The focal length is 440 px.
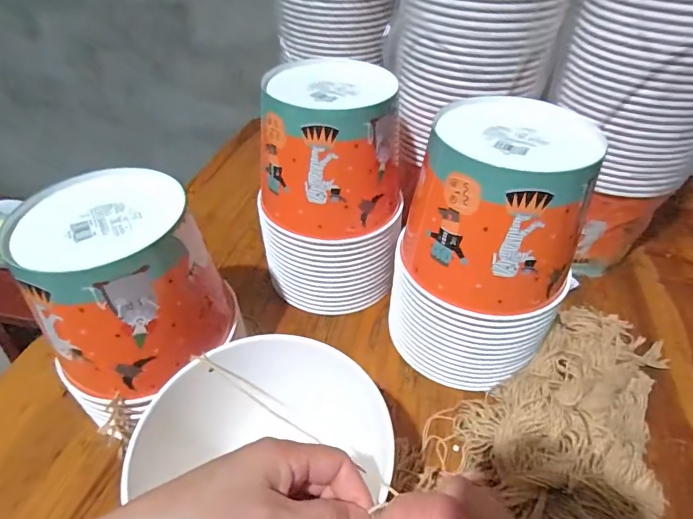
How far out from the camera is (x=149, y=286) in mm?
316

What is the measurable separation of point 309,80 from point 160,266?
0.243 meters

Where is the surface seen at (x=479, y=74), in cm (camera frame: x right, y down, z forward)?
(13.4, -18.6, 44.1)

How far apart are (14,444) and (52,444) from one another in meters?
0.033

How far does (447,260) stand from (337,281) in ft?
0.570

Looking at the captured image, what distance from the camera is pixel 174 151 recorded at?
3.416 feet

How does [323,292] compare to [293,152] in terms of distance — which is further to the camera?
[323,292]

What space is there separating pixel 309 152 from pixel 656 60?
0.325 metres

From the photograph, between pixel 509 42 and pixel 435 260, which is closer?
pixel 435 260

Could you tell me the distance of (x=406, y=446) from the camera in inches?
15.25

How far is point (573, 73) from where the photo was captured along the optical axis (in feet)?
1.494

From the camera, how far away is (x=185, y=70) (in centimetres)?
94.2

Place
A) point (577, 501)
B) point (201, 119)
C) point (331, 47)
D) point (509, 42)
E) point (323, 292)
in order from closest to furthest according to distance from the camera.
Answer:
point (577, 501) < point (509, 42) < point (323, 292) < point (331, 47) < point (201, 119)

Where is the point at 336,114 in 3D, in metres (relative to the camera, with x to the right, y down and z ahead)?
(-0.009, -0.126, 0.379)

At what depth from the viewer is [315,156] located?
0.398 meters

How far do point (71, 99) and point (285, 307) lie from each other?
0.797 meters

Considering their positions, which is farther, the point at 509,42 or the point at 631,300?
the point at 631,300

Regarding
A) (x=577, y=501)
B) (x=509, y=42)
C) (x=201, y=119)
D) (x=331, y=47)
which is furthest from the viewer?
(x=201, y=119)

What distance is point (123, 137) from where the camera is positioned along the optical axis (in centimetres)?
103.7

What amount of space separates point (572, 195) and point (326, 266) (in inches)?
10.38

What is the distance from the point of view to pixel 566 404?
37.5cm

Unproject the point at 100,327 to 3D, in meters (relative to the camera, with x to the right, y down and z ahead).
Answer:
(-0.177, 0.049, 0.316)

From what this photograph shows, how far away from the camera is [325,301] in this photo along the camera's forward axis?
521 mm
